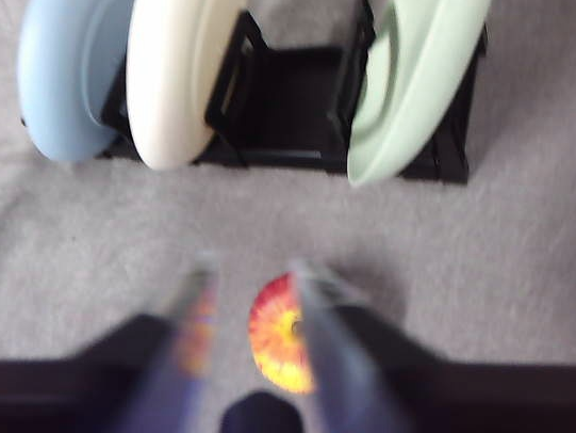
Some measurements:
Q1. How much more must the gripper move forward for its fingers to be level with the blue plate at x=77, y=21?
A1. 25.7cm.

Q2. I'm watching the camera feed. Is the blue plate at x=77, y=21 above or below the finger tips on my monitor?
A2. Above.

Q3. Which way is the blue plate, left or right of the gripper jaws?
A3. Left.

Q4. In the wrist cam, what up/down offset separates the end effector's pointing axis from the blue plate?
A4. Up by 4.9cm.

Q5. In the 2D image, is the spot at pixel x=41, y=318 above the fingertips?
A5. No.

